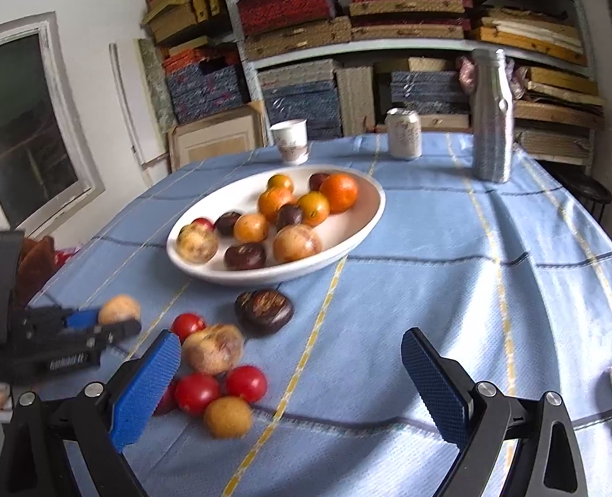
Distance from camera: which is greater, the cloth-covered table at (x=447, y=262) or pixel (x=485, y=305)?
The farther one is the cloth-covered table at (x=447, y=262).

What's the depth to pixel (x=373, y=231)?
About 30.2 cm from the camera.

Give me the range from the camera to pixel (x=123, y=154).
Depth: 124.1 cm.

